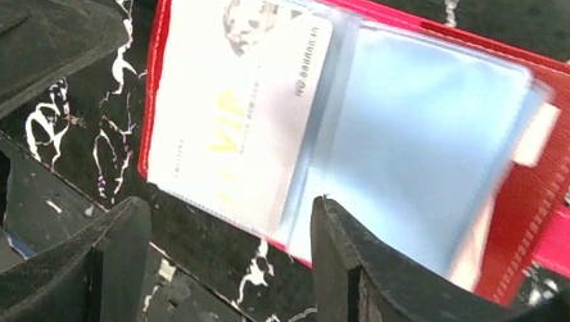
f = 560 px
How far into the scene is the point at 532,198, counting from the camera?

Roughly 174mm.

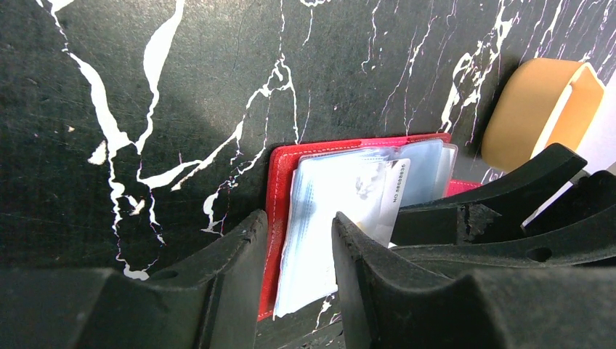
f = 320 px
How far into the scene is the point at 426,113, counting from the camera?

Roughly 205mm.

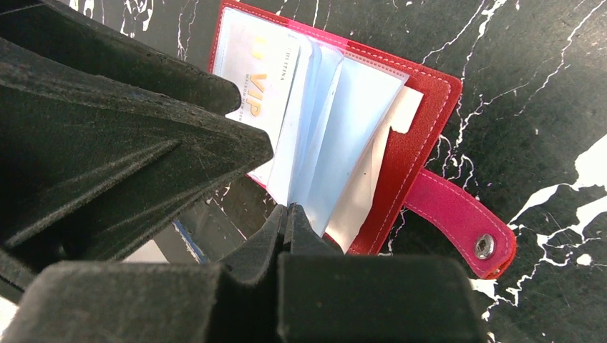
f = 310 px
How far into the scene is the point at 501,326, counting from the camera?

Roughly 136mm.

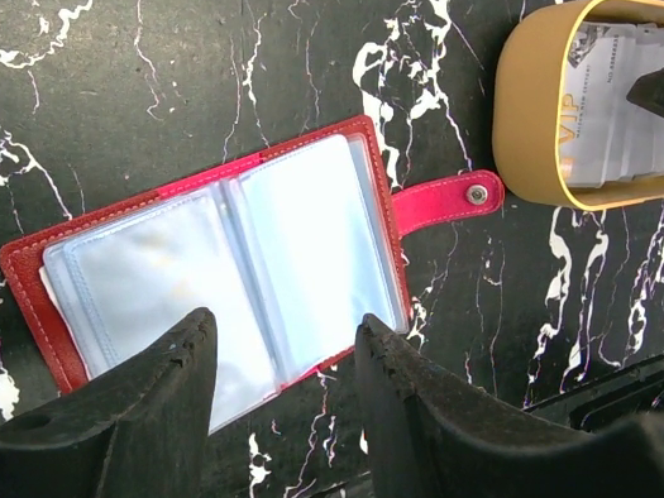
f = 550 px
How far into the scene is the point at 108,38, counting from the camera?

Roughly 180mm.

